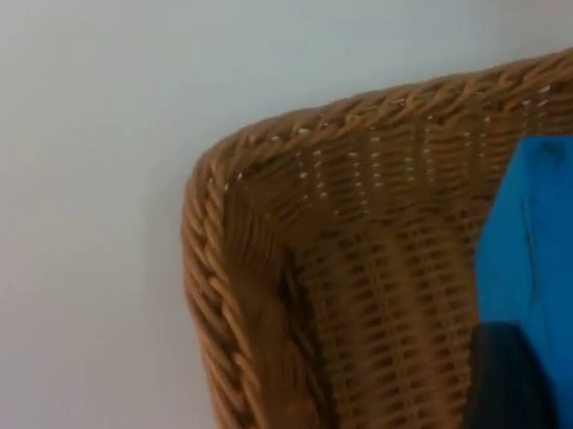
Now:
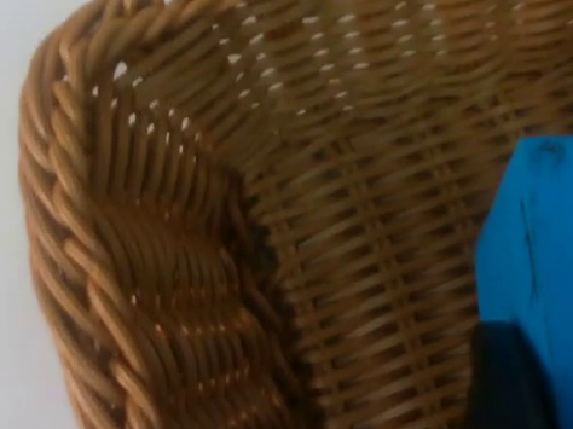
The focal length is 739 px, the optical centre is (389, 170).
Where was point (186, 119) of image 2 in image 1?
[268, 213]
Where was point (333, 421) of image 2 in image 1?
[345, 422]
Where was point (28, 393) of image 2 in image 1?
[133, 394]
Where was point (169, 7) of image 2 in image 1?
[276, 143]
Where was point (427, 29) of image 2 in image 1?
[423, 165]
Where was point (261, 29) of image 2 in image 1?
[321, 159]
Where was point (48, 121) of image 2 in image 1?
[203, 205]
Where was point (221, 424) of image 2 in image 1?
[287, 404]
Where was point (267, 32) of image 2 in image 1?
[327, 160]
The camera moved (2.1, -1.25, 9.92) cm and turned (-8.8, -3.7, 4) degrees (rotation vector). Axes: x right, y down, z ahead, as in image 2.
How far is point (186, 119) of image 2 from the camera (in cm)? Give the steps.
In image 1: (268, 213)
Lens distortion: small
With the camera's turn undone = (268, 213) rotated by (8.8, 3.7, -4) degrees = (316, 106)
Disparity in x = 316 − 186 = 130 px
Pixels from centre = 316 − 389 = -73 px
Depth = (focal length × move right − pixels from centre × move ahead) / disparity = (739 × 2.1 − (-73) × 9.92) / 130 = (1551.9 − (-724.16)) / 130 = 2276.06 / 130 = 17.5 cm
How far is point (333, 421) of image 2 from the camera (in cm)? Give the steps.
In image 1: (345, 422)
Lens distortion: small
With the camera's turn undone = (345, 422) rotated by (8.8, 3.7, -4) degrees = (407, 301)
Disparity in y = 301 − 421 = -120 px
Pixels from centre = 301 − 170 = 131 px
Depth = (focal length × move down − pixels from centre × move ahead) / disparity = (739 × (-1.25) − 131 × 9.92) / (-120) = (-923.75 − 1299.52) / (-120) = -2223.27 / (-120) = 18.5 cm
